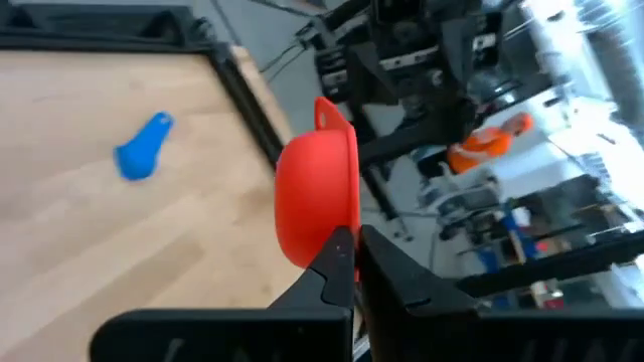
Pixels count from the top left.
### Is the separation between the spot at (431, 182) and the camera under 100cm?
no

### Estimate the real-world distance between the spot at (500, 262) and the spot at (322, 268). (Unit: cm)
550.1cm

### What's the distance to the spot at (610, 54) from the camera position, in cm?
340.4cm

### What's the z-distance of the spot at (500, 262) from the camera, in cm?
478.3cm

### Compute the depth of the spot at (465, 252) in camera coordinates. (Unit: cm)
503.9cm

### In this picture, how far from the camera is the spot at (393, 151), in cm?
67.2cm

